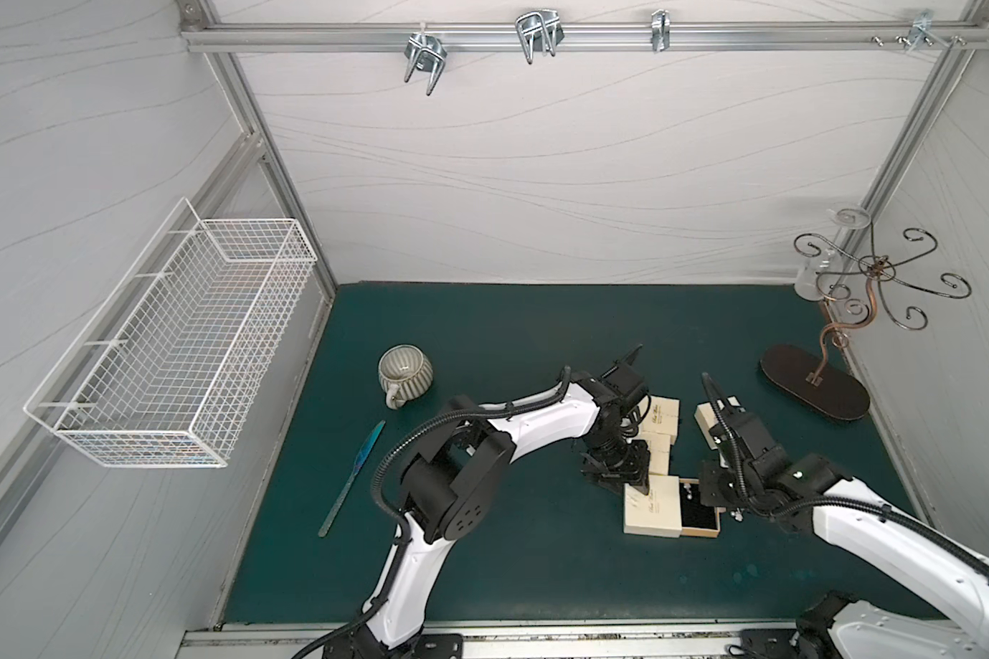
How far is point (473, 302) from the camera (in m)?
1.240
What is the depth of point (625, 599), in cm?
81.1
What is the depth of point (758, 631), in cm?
77.3
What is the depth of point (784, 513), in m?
0.587
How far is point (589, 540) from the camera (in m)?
0.870
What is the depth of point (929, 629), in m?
0.553
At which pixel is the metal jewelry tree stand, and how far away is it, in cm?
(858, 272), 82.4 cm
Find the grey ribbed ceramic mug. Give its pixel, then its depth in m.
(405, 368), 1.074 m
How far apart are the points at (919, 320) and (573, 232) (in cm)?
67.0
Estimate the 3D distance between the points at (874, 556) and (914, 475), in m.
0.590
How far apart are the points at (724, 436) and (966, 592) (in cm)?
26.8
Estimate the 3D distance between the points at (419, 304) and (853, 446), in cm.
95.5
